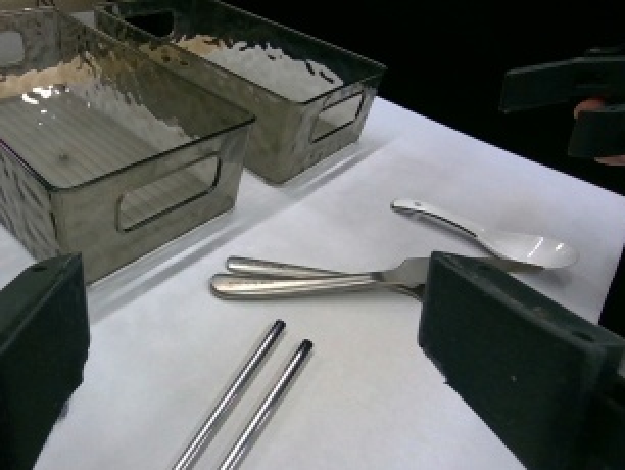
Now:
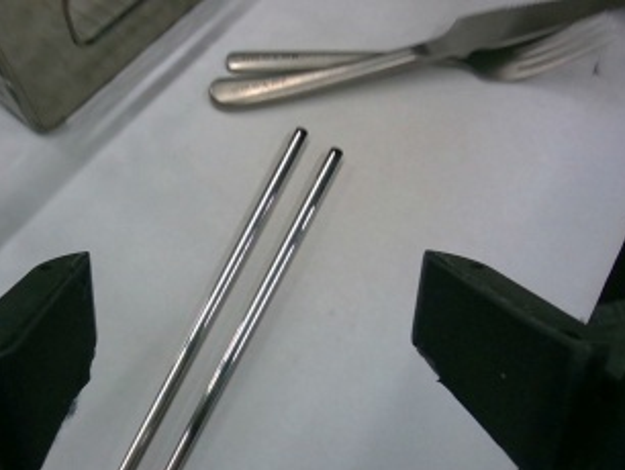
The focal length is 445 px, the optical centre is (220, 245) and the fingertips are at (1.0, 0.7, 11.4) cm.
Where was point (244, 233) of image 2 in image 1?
[222, 401]
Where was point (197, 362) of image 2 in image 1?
out of view
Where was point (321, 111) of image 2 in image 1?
[298, 310]
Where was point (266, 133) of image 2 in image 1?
[252, 321]
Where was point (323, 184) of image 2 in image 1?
[295, 369]
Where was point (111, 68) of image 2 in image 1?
[136, 252]
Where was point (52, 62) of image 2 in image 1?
[95, 239]
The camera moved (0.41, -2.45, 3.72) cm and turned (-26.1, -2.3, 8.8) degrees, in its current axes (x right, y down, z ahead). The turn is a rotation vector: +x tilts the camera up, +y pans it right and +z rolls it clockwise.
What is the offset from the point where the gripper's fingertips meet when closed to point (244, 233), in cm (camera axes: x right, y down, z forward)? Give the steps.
Same point in image 1: (222, 401)
Lens distortion: small
With the camera's turn undone = (222, 401) rotated by (26.1, 2.3, -8.8) degrees = (247, 190)
Parallax in y = 190 - 233 = -43 px
Pixels from centre = 190 - 245 = -55 px
Depth = (focal length * move down - pixels from centre * move ahead) / parallax = (445 * (-2.45) - (-55) * 3.72) / (-43) = (-1090.25 - (-204.6)) / (-43) = -885.65 / (-43) = 20.6 cm
Right of the camera = (x - centre x) * depth / focal length = (244 - 220) * 20.6 / 445 = 1.1 cm
Down from the camera = (y - centre y) * depth / focal length = (233 - 245) * 20.6 / 445 = -0.6 cm
Offset = (right, down, depth) - fingertips = (1.1, -0.6, 20.6) - (1.0, 0.7, 11.4) = (0.1, -1.3, 9.2) cm
Between the fingers? no
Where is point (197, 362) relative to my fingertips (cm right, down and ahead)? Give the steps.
Same point in image 1: out of view, so can't triangulate
Depth by eye: about 17.9 cm
Right of the camera = (x - centre x) * depth / focal length = (197 - 220) * 17.9 / 445 = -0.9 cm
Down from the camera = (y - centre y) * depth / focal length = (362 - 245) * 17.9 / 445 = 4.7 cm
Offset = (right, down, depth) - fingertips = (-0.9, 4.7, 17.9) - (1.0, 0.7, 11.4) = (-1.9, 4.0, 6.5) cm
Between the fingers? no
